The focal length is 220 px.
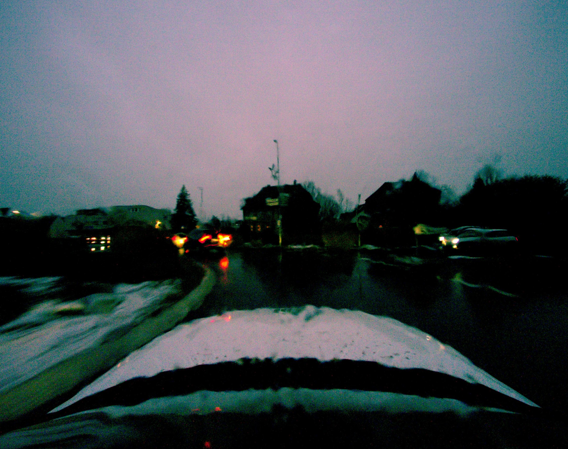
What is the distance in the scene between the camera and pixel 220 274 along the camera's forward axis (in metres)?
7.17

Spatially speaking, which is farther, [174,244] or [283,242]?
[283,242]

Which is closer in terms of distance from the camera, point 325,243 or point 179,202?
point 325,243

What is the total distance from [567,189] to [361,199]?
26.7 metres

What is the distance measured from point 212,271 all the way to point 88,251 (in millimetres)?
5955

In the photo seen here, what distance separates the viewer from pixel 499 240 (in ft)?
39.8

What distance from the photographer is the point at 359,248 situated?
15.0 meters

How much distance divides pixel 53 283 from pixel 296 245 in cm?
1467

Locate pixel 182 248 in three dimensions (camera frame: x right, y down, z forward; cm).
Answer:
(-307, 71, 665)

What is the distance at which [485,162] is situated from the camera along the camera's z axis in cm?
1725

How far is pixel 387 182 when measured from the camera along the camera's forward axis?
39659 millimetres

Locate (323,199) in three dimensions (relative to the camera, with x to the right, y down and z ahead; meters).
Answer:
(4.44, -2.70, 24.10)

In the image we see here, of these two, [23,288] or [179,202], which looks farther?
[179,202]

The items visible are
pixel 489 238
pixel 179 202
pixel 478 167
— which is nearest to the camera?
pixel 489 238

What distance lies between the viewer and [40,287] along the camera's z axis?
3.98 meters

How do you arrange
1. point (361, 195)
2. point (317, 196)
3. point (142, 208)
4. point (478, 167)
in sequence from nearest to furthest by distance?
point (361, 195), point (478, 167), point (317, 196), point (142, 208)

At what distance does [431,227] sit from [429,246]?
6535 mm

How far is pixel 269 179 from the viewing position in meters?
17.8

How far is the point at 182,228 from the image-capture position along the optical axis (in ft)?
163

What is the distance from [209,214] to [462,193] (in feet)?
114

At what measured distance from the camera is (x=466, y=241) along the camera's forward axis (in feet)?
39.9

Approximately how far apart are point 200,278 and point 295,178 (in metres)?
12.9

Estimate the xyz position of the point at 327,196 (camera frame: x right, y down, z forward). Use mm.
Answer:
(5032, -3235, 25256)
